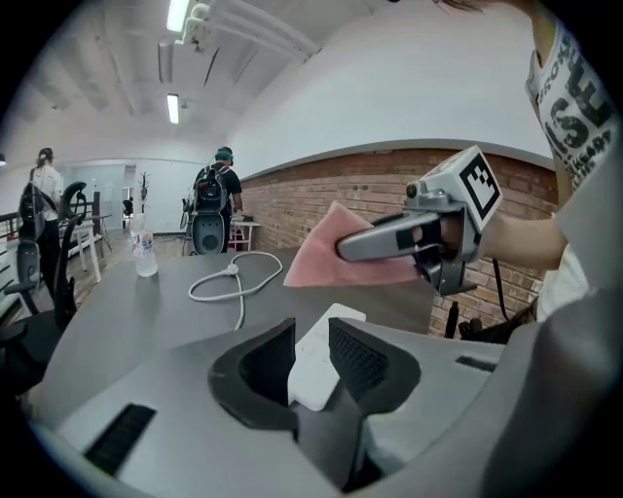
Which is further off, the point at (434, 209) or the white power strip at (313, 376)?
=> white power strip at (313, 376)
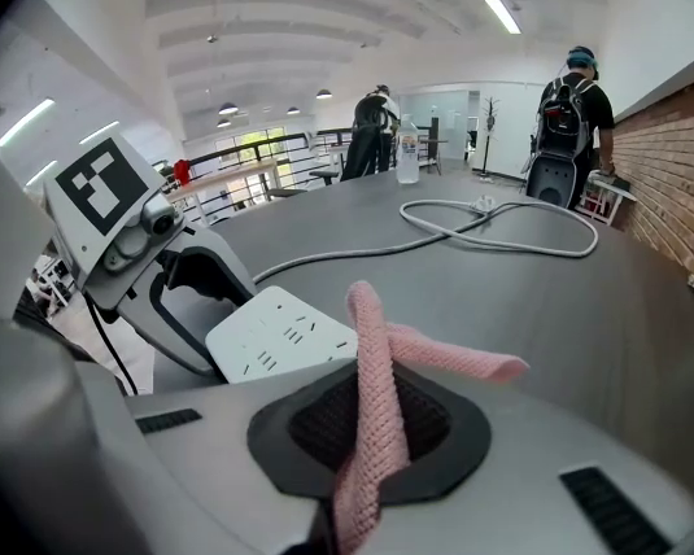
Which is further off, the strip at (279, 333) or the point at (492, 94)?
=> point at (492, 94)
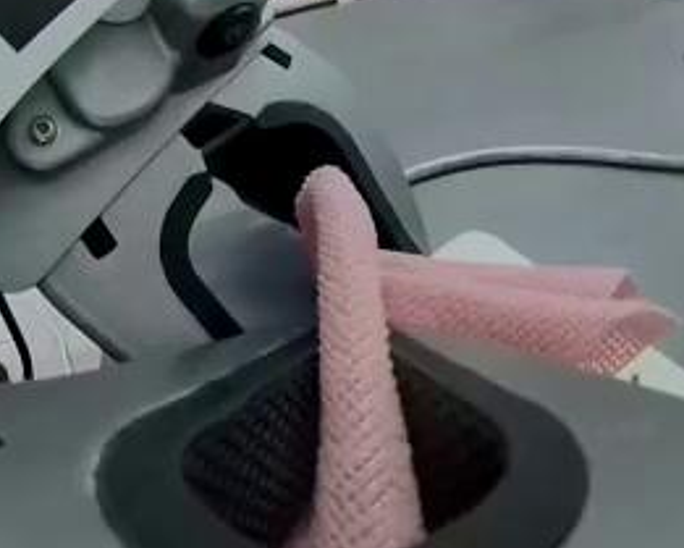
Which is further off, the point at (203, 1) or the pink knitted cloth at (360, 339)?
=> pink knitted cloth at (360, 339)
